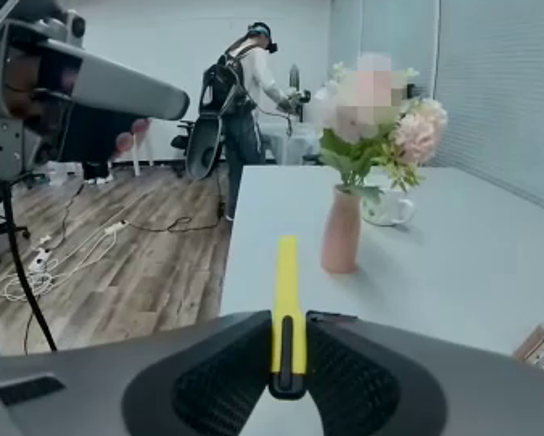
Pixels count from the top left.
Prompt: Report the depth value at the point at (x=287, y=301). I need it in centimeters. Tell me briefly.
Response: The depth is 12.6 centimetres.

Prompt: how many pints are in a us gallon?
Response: 8 pints

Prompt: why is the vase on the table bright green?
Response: it's not green, it's pink

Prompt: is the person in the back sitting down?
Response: no, they're standing

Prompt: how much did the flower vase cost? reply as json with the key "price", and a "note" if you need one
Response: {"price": null, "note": "can't tell the price from the photo"}

